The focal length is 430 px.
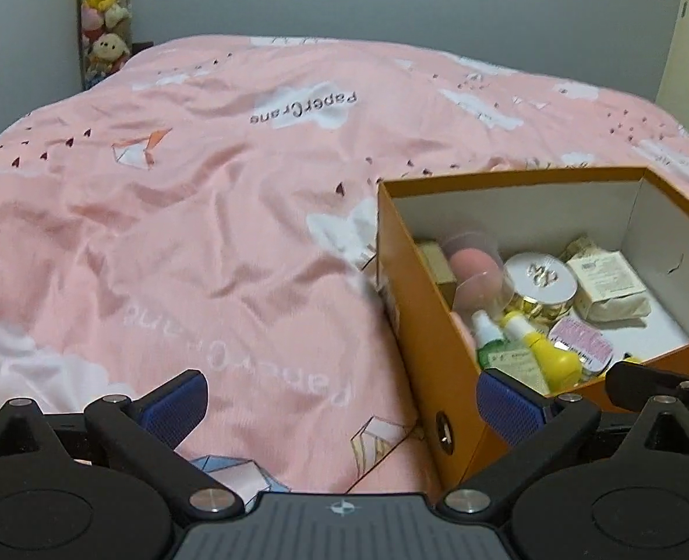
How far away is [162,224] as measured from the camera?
37.0 centimetres

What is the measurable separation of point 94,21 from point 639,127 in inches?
89.52

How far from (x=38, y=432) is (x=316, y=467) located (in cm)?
20.4

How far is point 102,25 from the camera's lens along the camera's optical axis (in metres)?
1.611

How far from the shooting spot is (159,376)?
10.18 inches

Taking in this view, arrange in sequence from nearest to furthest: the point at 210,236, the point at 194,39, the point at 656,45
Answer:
the point at 210,236, the point at 194,39, the point at 656,45

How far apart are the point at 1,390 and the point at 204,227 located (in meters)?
0.239

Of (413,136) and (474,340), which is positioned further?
(413,136)

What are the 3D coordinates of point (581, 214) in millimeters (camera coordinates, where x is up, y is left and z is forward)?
(65, -242, 394)

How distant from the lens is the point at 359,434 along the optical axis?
0.876ft

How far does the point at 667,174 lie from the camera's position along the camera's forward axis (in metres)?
0.748

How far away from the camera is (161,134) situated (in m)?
0.546

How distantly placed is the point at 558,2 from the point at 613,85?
63.0cm

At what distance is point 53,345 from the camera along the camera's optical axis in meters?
0.255

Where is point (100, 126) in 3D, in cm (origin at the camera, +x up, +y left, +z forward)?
(23.3, 37.3, 56.0)

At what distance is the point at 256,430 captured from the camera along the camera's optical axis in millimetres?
258

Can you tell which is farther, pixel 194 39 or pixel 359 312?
pixel 194 39

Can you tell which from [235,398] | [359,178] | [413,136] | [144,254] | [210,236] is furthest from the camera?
[413,136]

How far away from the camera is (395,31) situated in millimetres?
1923

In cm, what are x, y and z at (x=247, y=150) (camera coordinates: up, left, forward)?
(16.0, 11.9, 51.2)

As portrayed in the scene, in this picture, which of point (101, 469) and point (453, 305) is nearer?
point (101, 469)

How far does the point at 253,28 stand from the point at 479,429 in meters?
2.211

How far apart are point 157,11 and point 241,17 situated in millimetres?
449
